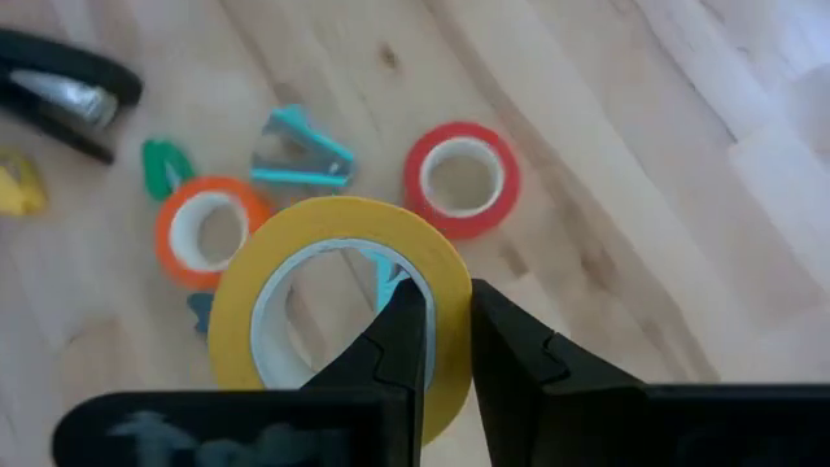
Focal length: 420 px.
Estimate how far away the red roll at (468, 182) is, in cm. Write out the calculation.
True size ≈ 6.7 cm
Edge pixels: (415, 143), (508, 212)
Size in the image = √((508 − 415)² + (212 − 143)²) = 116 px
Depth = focal length × true size ÷ size in the image = 420 × 6.7 ÷ 116 = 24.3 cm
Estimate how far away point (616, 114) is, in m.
0.250
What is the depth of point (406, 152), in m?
0.251
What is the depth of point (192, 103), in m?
0.262
